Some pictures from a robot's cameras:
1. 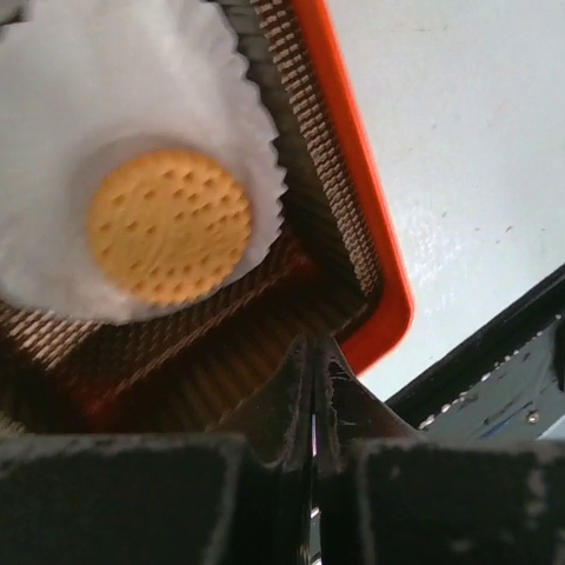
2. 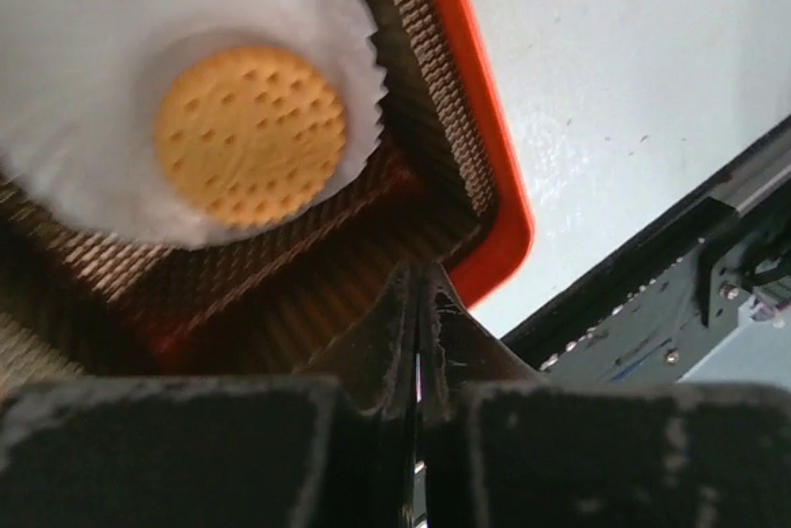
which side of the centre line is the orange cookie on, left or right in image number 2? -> left
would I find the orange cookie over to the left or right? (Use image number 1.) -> left
